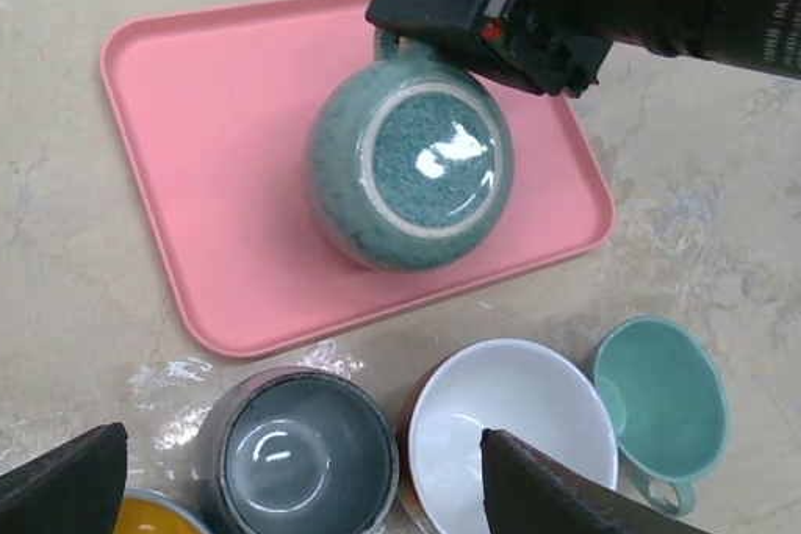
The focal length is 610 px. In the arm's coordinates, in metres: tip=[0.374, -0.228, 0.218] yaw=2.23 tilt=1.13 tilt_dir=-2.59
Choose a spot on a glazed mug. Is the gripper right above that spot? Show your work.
Glazed mug: pixel (296, 473)
Where the gripper would land: (238, 483)
Error right in the image ≈ 0.031 m
Error up in the image ≈ 0.006 m
Image right, in the arm's axes = (cos(yaw), sin(yaw)) = (cos(2.23), sin(2.23)) = (-0.612, 0.790)
Image up, in the arm's axes = (-sin(yaw), cos(yaw)) = (-0.790, -0.612)
Move = error right × image right + error up × image up = 0.031 × (-0.612, 0.790) + 0.006 × (-0.790, -0.612) = (-0.024, 0.021) m
Target = tip + move = (0.374, -0.228) + (-0.024, 0.021) = (0.350, -0.207) m
Distance to move = √((-0.024)² + 0.021²) = 0.032 m
Lined up (within 0.02 m)? 0.032 ≥ 0.02, so no
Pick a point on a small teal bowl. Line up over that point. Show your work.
Small teal bowl: pixel (410, 144)
Where the gripper would land: (238, 483)
Error right in the image ≈ 0.061 m
Error up in the image ≈ 0.142 m
Image right, in the arm's axes = (cos(yaw), sin(yaw)) = (cos(2.23), sin(2.23)) = (-0.612, 0.790)
Image up, in the arm's axes = (-sin(yaw), cos(yaw)) = (-0.790, -0.612)
Move = error right × image right + error up × image up = 0.061 × (-0.612, 0.790) + 0.142 × (-0.790, -0.612) = (-0.150, -0.039) m
Target = tip + move = (0.374, -0.228) + (-0.150, -0.039) = (0.224, -0.267) m
Distance to move = √((-0.150)² + (-0.039)²) = 0.155 m
Already lined up (within 0.02 m)? 0.155 ≥ 0.02, so no
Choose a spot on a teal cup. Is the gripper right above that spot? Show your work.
Teal cup: pixel (657, 379)
Where the gripper would land: (238, 483)
Error right in the image ≈ 0.255 m
Error up in the image ≈ 0.064 m
Image right, in the arm's axes = (cos(yaw), sin(yaw)) = (cos(2.23), sin(2.23)) = (-0.612, 0.790)
Image up, in the arm's axes = (-sin(yaw), cos(yaw)) = (-0.790, -0.612)
Move = error right × image right + error up × image up = 0.255 × (-0.612, 0.790) + 0.064 × (-0.790, -0.612) = (-0.207, 0.162) m
Target = tip + move = (0.374, -0.228) + (-0.207, 0.162) = (0.167, -0.066) m
Distance to move = √((-0.207)² + 0.162²) = 0.263 m
Lined up (within 0.02 m)? 0.263 ≥ 0.02, so no
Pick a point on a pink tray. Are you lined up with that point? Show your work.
Pink tray: pixel (219, 93)
Where the gripper would land: (238, 483)
Error right in the image ≈ -0.022 m
Error up in the image ≈ 0.239 m
Image right, in the arm's axes = (cos(yaw), sin(yaw)) = (cos(2.23), sin(2.23)) = (-0.612, 0.790)
Image up, in the arm's axes = (-sin(yaw), cos(yaw)) = (-0.790, -0.612)
Move = error right × image right + error up × image up = -0.022 × (-0.612, 0.790) + 0.239 × (-0.790, -0.612) = (-0.175, -0.164) m
Target = tip + move = (0.374, -0.228) + (-0.175, -0.164) = (0.199, -0.392) m
Distance to move = √((-0.175)² + (-0.164)²) = 0.240 m
Lined up (within 0.02 m)? 0.240 ≥ 0.02, so no
